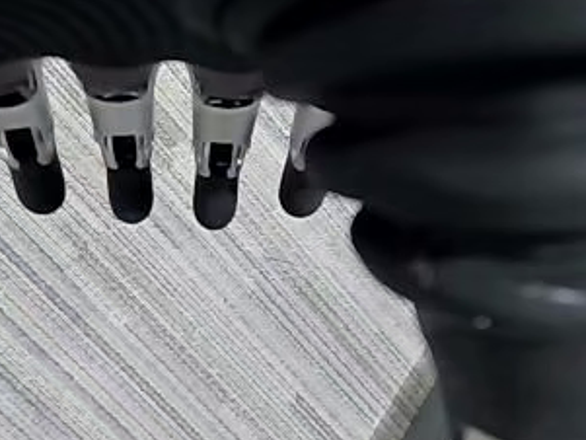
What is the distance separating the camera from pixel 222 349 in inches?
27.15

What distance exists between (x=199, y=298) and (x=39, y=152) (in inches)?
21.25

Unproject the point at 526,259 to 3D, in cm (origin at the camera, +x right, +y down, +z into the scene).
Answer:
(2.0, 0.4, 5.5)

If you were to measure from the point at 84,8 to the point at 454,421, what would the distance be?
66 mm

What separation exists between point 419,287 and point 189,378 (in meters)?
0.637

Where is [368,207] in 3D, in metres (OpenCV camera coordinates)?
(0.008, -0.001, 0.066)

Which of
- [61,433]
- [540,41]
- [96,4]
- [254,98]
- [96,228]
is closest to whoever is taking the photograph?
[540,41]

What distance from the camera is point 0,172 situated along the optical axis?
0.604m

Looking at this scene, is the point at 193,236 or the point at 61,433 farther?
the point at 193,236

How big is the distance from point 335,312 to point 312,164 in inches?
28.79

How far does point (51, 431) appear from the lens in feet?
1.860

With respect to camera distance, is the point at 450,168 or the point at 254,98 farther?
the point at 254,98

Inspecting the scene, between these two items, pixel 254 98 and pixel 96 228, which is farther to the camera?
pixel 96 228

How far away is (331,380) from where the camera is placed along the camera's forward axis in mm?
762

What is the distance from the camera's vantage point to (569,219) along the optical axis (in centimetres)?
5.2

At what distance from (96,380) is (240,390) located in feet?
0.561

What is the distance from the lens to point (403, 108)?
0.182ft

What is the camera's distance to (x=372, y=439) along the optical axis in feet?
2.541

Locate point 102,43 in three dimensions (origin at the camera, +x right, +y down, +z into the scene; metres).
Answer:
(-0.026, -0.024, 0.085)

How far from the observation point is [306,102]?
0.067 m

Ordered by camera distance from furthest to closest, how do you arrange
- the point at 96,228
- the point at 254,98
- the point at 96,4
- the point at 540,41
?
the point at 96,228, the point at 254,98, the point at 96,4, the point at 540,41

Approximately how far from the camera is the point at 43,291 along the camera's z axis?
1.960 feet

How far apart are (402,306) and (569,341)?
2.667ft
